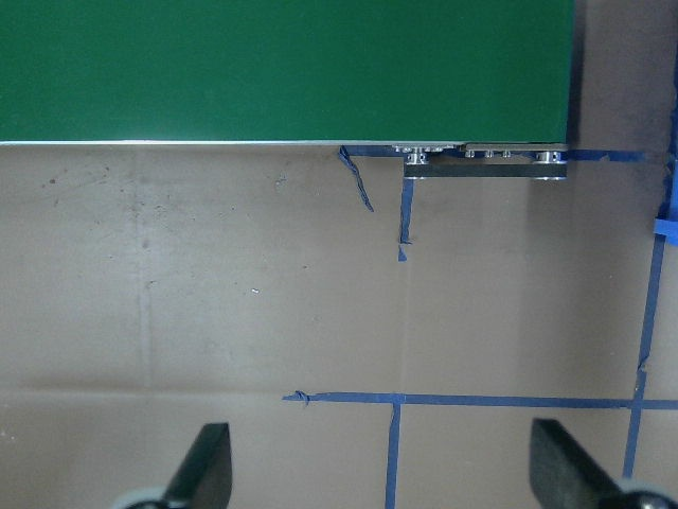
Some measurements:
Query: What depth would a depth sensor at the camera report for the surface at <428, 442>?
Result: 49.7 centimetres.
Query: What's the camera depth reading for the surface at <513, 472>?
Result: 50.1 centimetres.
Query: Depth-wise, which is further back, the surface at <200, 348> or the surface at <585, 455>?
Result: The surface at <200, 348>.
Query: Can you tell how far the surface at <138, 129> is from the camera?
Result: 38.1 centimetres.
